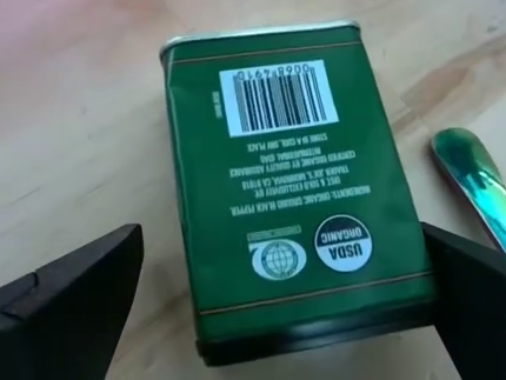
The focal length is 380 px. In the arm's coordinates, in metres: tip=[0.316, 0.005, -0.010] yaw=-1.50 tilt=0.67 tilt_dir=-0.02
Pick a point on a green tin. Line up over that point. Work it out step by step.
Green tin: pixel (310, 267)
Spot straight below the gripper: (276, 238)
Gap right in the image ≈ 0.003 m
Gap up in the image ≈ -0.010 m
Image right, in the arm's axes = (cos(yaw), sin(yaw)) = (cos(-1.50), sin(-1.50)) = (0.071, -0.997)
Image up, in the arm's axes = (-sin(yaw), cos(yaw)) = (0.997, 0.071)
Move = gap right * image right + gap up * image up = 0.003 * (0.071, -0.997) + (-0.010) * (0.997, 0.071) = (-0.010, -0.004) m
Target = tip + move = (0.316, 0.005) + (-0.010, -0.004) = (0.306, 0.001) m
Distance to move = sqrt((-0.010)^2 + (-0.004)^2) = 0.011 m
Lined up to begin with (within 0.02 m)? 0.011 < 0.02, so yes
